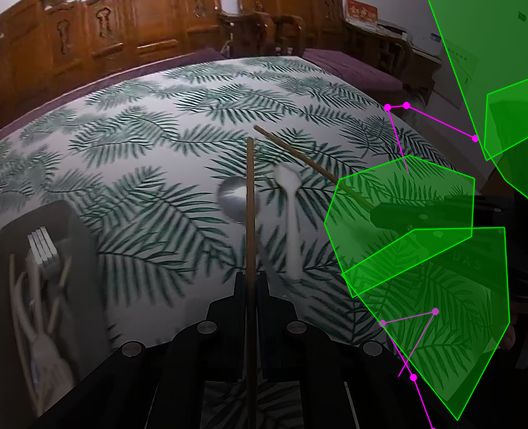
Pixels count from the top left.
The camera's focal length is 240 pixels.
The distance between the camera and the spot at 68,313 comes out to 15.3 centimeters.
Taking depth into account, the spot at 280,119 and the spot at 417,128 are 161.0 centimeters apart.
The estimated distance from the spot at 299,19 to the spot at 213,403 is 97.6 centimeters.
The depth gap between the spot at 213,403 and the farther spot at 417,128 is 130.9 centimeters.
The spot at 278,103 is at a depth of 40.5 centimeters.
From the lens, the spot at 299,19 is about 64.4 centimeters away.
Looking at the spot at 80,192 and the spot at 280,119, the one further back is the spot at 280,119.
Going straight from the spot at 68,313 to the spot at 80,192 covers 16.1 centimeters.
